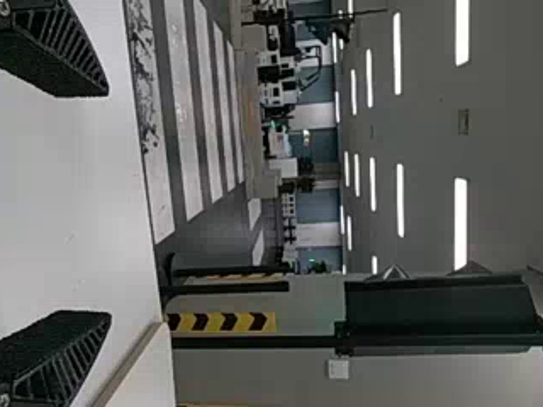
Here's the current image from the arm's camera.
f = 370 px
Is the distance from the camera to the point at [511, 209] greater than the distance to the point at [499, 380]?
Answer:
yes
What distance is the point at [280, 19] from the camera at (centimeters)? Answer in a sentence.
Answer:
From where the picture was taken, the point at [280, 19] is about 820 centimetres away.
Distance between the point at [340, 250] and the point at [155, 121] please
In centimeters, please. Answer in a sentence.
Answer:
The distance separating the point at [340, 250] and the point at [155, 121] is roughly 1028 centimetres.
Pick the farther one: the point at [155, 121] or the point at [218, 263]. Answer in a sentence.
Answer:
Looking at the point at [155, 121] and the point at [218, 263], the one further back is the point at [218, 263].
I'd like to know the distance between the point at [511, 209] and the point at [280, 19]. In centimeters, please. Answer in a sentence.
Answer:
The vector from the point at [511, 209] to the point at [280, 19] has a length of 679 centimetres.
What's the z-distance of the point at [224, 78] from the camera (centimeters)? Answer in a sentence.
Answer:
Looking through the camera, the point at [224, 78] is about 522 centimetres away.
